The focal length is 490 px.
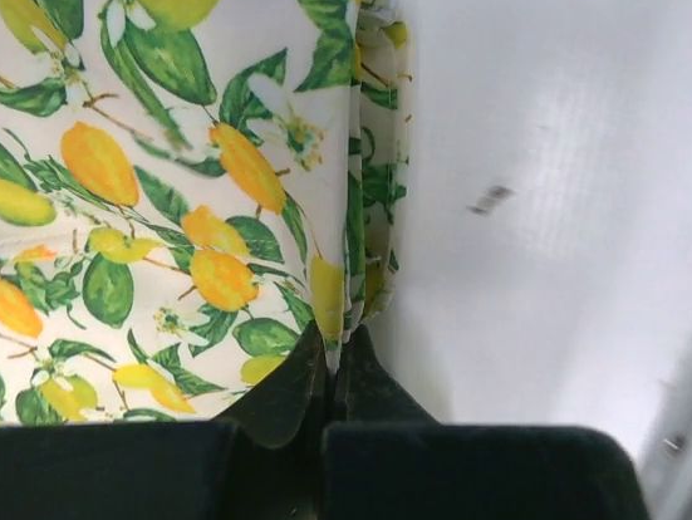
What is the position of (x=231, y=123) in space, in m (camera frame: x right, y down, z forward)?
(-0.031, -0.036, 0.134)

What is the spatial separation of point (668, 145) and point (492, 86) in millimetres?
49

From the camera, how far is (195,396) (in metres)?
0.177

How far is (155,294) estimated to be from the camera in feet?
0.544

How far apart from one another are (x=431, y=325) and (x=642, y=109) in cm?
8.5

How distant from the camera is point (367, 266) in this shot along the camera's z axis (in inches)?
6.02

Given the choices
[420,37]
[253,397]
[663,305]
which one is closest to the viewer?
[253,397]

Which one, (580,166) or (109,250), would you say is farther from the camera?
(109,250)

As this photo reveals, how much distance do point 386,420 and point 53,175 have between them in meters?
0.130

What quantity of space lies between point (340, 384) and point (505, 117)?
3.28 inches

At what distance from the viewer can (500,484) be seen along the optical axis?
30 mm

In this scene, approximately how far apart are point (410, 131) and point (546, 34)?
40 millimetres

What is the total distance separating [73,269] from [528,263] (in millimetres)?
149

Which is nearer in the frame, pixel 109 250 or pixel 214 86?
pixel 214 86

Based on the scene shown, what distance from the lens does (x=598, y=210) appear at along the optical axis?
13.7 centimetres

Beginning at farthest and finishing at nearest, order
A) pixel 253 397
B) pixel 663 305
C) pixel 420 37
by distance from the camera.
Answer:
pixel 663 305
pixel 420 37
pixel 253 397

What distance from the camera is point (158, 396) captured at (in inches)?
7.13

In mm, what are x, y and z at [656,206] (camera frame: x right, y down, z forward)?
(86, -15, 134)

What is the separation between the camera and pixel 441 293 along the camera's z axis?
0.156m

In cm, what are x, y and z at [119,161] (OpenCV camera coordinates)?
(-6.5, -2.8, 14.3)

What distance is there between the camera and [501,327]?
15.8 cm

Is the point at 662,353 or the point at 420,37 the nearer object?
the point at 420,37

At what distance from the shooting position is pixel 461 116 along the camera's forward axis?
0.131 m
